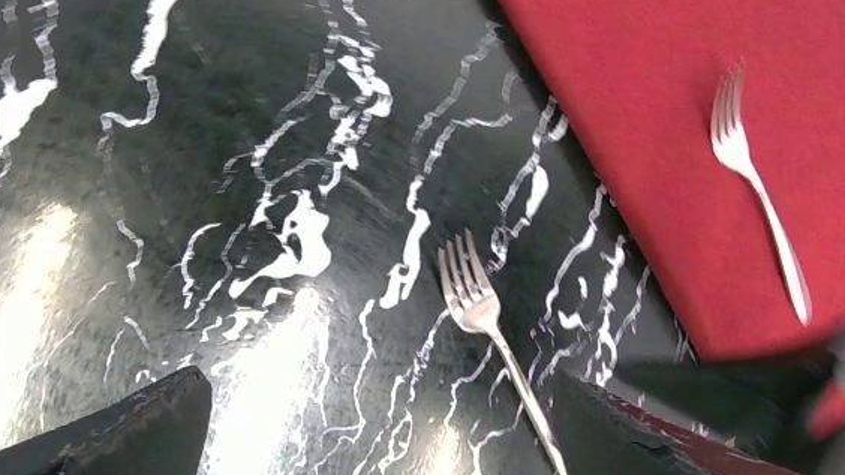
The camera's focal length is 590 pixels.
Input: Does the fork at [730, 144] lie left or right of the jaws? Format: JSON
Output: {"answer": "right"}
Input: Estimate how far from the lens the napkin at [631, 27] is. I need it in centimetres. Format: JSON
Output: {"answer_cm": 31.3}
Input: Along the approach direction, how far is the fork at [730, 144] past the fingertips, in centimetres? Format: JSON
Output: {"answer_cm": 22.3}
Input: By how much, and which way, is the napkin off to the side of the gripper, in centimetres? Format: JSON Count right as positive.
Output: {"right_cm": 13.0}
